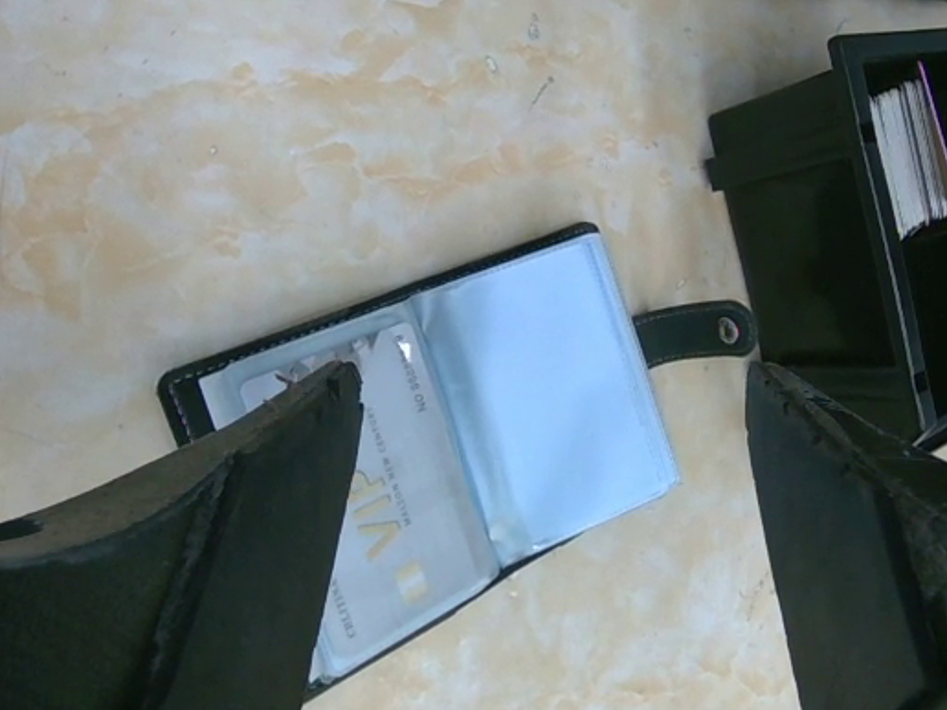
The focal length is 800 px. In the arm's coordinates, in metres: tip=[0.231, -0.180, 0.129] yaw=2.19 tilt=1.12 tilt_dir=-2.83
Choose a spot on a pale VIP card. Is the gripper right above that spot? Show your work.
Pale VIP card: pixel (415, 564)
Going straight down, the gripper lands at: (351, 393)
Gap right in the picture ≈ 0.019 m
Gap up in the picture ≈ -0.051 m
Picture right, in the arm's axes = (cos(yaw), sin(yaw)) = (cos(2.19), sin(2.19)) = (-0.580, 0.814)
Picture up, in the arm's axes = (-sin(yaw), cos(yaw)) = (-0.814, -0.580)
Move = gap right × picture right + gap up × picture up = 0.019 × (-0.580, 0.814) + (-0.051) × (-0.814, -0.580) = (0.030, 0.045) m
Target = tip + move = (0.231, -0.180) + (0.030, 0.045) = (0.261, -0.135) m
Length of the move = √(0.030² + 0.045²) = 0.054 m
Lined up (within 0.02 m)? 0.054 ≥ 0.02, so no
